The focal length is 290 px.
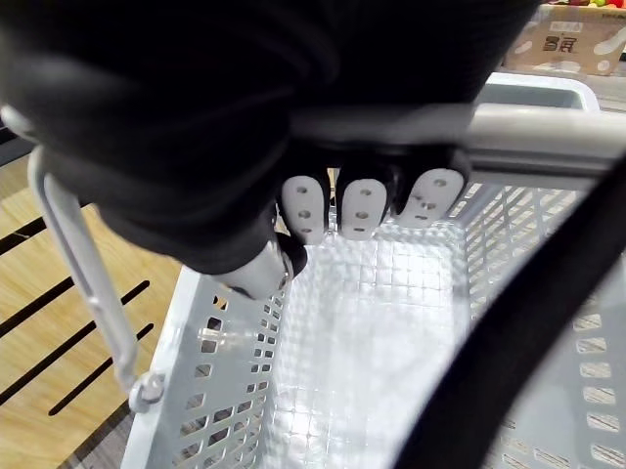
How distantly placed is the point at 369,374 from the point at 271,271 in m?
0.261

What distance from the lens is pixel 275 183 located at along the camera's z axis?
0.244ft

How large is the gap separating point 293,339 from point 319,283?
0.231ft

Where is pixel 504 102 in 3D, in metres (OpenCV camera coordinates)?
(0.152, -0.110, 0.224)

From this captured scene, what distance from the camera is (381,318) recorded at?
1.090 ft

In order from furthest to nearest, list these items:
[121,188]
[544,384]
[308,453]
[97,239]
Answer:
1. [97,239]
2. [308,453]
3. [544,384]
4. [121,188]

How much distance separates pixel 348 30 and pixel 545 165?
0.058 m

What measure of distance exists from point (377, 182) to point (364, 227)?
0.023m

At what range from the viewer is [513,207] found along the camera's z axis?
265mm

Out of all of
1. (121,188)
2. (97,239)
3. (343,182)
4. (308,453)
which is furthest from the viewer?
(97,239)

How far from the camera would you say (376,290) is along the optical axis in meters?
0.345

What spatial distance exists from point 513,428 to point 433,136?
252mm

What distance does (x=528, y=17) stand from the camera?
0.187 ft

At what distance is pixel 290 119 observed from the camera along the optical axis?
73 mm

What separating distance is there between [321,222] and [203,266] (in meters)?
0.039

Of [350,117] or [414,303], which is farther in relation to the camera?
[414,303]

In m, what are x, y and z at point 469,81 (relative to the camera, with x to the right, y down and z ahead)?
(0.037, -0.037, 0.066)

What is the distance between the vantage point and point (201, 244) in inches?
2.72

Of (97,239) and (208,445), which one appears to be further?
(97,239)

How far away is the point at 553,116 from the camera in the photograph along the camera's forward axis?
66 millimetres

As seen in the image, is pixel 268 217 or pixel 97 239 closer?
pixel 268 217

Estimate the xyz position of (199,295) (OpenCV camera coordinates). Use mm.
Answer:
(-60, 28, 167)

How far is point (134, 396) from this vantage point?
131 millimetres
